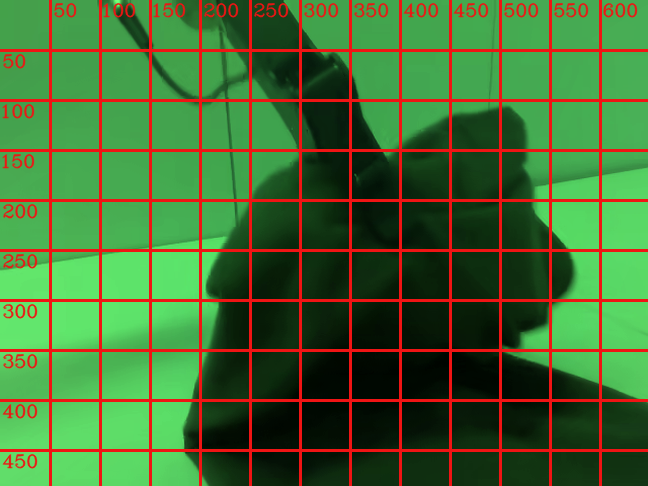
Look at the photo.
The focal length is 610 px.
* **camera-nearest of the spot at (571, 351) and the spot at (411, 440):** the spot at (411, 440)
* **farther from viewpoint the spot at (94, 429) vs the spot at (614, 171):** the spot at (614, 171)
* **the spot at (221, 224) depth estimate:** 77.1 cm
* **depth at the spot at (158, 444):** 37.2 cm
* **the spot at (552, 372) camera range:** 41.6 cm
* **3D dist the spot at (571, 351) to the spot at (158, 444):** 29.9 cm
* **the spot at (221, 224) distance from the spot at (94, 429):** 40.8 cm
